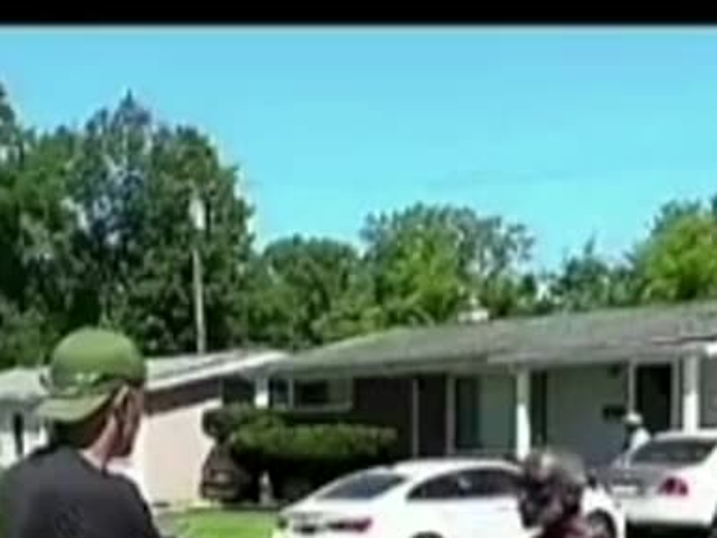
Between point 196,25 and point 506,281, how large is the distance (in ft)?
244

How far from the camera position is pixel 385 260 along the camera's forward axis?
2821 inches

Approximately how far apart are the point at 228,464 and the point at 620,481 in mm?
11326

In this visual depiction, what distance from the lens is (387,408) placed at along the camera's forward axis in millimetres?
32955

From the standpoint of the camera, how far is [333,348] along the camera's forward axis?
35.0 meters

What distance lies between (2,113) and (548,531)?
70.9 m

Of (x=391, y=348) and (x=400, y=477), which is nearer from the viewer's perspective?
(x=400, y=477)

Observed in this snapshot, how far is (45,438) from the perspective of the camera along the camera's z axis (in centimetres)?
412

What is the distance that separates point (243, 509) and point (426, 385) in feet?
11.9

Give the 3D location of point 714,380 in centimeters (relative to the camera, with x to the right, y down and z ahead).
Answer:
(500, 157, 2839)

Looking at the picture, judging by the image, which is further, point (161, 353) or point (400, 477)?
point (161, 353)

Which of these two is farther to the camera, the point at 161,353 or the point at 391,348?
the point at 161,353

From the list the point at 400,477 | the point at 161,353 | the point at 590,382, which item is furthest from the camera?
the point at 161,353

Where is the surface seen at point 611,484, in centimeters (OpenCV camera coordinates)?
(291, 249, 2315)

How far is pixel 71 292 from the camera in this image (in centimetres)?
7410

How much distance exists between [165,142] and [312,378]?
43850mm

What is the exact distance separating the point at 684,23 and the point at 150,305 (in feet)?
222

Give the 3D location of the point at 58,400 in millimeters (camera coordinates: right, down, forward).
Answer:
(-602, 264, 4013)

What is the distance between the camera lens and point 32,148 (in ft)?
249

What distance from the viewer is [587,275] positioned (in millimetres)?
74441

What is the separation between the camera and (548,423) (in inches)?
1200

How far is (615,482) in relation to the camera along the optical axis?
75.8ft

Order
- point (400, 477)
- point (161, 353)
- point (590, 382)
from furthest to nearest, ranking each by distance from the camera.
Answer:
point (161, 353) > point (590, 382) > point (400, 477)
